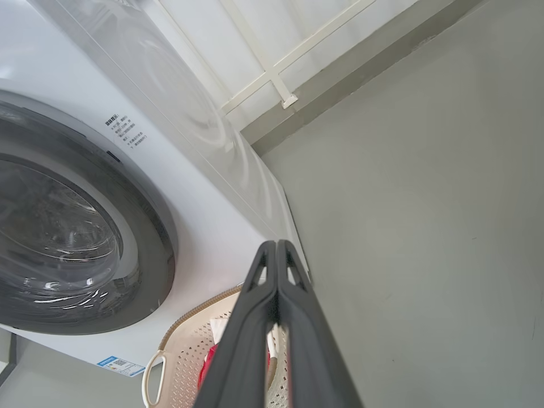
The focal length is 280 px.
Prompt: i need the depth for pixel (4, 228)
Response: About 0.485 m.

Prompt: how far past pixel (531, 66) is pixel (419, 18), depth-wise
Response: About 0.416 m.

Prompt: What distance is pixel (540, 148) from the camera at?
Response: About 0.533 m.

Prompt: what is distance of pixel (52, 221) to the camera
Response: About 0.489 m.

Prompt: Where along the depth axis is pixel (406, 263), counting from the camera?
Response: About 0.536 m.

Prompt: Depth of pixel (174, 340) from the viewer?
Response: About 0.586 m.

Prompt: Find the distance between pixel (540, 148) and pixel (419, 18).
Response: About 0.833 m.

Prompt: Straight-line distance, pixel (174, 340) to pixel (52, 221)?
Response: About 0.340 m.

